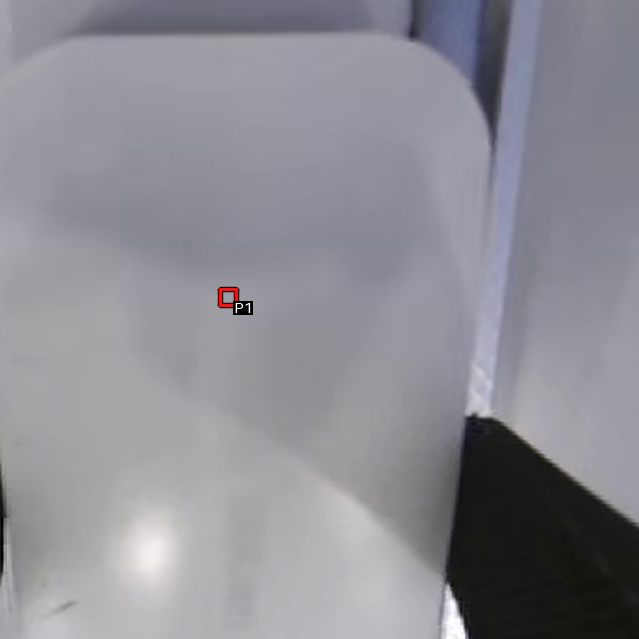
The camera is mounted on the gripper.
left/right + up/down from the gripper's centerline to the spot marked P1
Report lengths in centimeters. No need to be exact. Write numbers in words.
right: zero centimetres; up: three centimetres
